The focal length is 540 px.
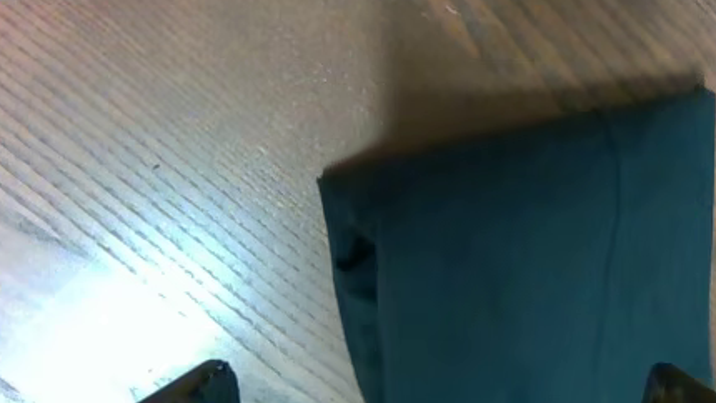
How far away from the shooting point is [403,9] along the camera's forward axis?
25.1 cm

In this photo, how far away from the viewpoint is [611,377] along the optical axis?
274mm

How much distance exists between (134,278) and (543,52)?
22.0cm

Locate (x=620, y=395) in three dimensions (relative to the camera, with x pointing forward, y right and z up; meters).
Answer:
(0.276, 0.142, -0.105)

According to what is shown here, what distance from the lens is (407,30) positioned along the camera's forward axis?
0.827 feet

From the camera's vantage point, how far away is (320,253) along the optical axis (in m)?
0.262

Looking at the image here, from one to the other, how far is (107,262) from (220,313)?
5.4cm

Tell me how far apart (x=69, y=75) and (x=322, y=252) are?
0.132m

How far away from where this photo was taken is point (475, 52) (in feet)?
0.836

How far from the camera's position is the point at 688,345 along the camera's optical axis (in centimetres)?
27.6

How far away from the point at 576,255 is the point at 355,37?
0.502 feet

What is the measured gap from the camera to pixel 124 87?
0.249m

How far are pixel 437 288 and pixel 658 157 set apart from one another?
13.4 cm

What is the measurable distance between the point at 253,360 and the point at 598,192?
0.618 ft

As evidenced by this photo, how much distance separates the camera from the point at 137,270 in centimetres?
25.8

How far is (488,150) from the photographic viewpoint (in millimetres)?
258

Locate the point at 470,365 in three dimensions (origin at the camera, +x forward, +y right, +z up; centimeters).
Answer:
(26.6, 5.7, -8.2)

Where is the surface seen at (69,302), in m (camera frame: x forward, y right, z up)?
(0.258, -0.126, -0.045)
